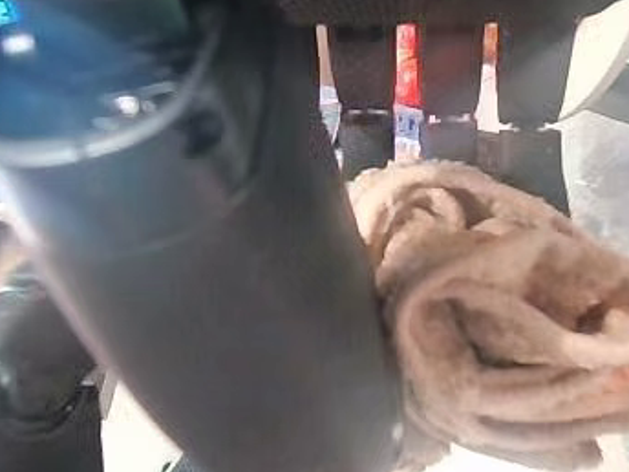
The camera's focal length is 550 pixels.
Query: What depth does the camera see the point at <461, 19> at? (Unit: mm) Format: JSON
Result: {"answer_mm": 68}
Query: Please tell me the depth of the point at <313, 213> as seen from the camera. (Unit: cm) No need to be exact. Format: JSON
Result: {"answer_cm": 7}
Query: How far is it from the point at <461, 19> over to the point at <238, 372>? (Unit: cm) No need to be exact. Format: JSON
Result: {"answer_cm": 6}
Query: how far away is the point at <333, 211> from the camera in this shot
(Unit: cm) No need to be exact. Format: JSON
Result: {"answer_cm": 8}
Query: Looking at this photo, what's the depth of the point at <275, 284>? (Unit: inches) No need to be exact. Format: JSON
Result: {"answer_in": 3}
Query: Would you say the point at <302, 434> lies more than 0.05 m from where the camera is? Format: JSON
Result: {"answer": true}
